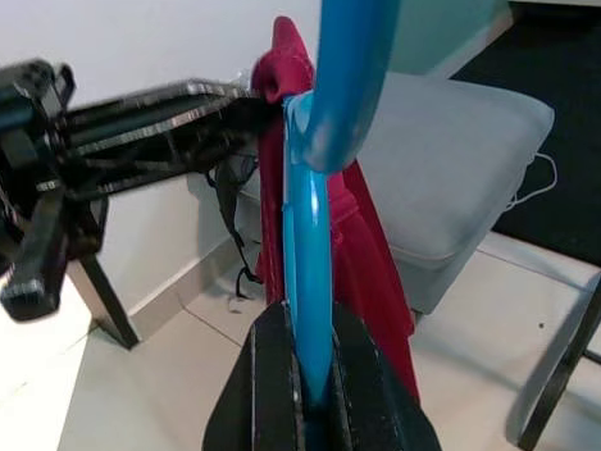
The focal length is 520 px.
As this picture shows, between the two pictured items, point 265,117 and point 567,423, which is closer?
point 265,117

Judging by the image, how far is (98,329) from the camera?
3.999 ft

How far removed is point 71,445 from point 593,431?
982 millimetres

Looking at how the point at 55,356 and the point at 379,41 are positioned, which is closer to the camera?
the point at 379,41

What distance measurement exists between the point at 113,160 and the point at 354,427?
12.1 cm

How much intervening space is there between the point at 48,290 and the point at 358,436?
9.0 centimetres

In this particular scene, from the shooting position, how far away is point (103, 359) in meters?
1.14

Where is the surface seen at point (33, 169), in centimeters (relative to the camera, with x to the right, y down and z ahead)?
(-8.0, -1.7, 15.0)

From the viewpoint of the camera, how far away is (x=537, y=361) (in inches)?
40.48

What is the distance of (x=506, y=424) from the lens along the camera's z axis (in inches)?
37.09

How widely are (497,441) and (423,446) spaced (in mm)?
980

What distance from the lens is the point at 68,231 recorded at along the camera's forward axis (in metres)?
0.15

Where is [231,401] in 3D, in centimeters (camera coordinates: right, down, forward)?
(-1.0, 2.6, 7.6)

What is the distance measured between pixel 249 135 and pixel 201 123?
16 mm

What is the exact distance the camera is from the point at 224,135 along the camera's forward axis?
16.3 cm

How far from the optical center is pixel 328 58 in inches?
2.44

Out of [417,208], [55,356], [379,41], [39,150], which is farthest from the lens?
[55,356]

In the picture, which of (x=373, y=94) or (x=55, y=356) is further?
(x=55, y=356)

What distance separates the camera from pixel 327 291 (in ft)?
0.27

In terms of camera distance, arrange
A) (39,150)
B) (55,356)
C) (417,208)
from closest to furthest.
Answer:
(39,150) < (417,208) < (55,356)

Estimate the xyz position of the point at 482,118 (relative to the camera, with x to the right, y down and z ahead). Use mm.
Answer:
(355, -210, 1046)

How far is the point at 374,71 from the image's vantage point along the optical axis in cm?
6.2

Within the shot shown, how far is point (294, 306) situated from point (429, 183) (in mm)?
866
